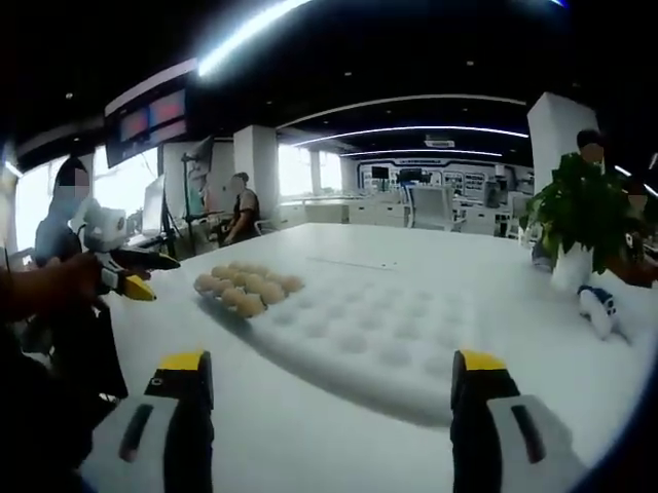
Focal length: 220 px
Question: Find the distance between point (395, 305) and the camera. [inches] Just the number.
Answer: 12.4

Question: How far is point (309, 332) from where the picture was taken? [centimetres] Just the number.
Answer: 26.5

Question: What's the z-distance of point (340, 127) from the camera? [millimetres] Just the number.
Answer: 4715

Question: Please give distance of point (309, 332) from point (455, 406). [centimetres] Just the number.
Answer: 22.2

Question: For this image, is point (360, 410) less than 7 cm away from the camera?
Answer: no

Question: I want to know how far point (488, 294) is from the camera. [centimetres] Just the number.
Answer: 35.6

